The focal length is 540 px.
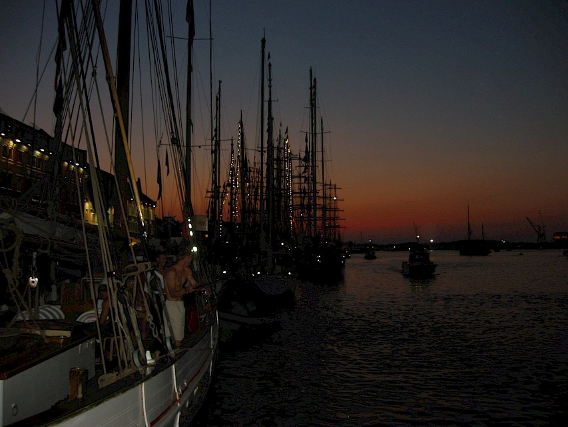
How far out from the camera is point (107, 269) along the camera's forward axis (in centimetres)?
688

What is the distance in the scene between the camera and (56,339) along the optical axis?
6.77 metres

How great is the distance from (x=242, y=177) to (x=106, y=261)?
42528 mm

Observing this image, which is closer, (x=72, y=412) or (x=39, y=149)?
(x=72, y=412)

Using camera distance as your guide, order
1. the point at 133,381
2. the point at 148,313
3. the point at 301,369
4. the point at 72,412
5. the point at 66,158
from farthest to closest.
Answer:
the point at 66,158 > the point at 301,369 > the point at 148,313 > the point at 133,381 > the point at 72,412

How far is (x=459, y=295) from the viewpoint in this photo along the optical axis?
4878 cm

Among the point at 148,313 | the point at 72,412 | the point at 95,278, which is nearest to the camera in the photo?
the point at 72,412

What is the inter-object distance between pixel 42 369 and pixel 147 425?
1373 mm

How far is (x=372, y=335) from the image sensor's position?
25.5 metres

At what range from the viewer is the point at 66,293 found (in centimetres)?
1255

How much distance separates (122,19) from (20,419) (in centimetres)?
935

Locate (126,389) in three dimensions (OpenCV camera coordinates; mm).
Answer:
(-1729, 1930, 5918)

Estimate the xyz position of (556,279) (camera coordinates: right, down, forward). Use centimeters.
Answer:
(3655, 880, 7219)

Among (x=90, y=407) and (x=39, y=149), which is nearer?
(x=90, y=407)

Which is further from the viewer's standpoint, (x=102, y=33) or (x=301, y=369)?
(x=301, y=369)

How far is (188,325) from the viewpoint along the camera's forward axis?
11969 millimetres

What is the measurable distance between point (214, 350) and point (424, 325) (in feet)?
58.1

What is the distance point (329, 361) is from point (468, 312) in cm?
1905

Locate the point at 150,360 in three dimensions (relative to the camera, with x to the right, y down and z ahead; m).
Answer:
(-1.74, 1.92, 7.03)

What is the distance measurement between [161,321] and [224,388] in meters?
7.21

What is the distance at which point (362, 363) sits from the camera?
19156mm

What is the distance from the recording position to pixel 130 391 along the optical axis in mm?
6055

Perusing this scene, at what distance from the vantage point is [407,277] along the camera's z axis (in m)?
74.5
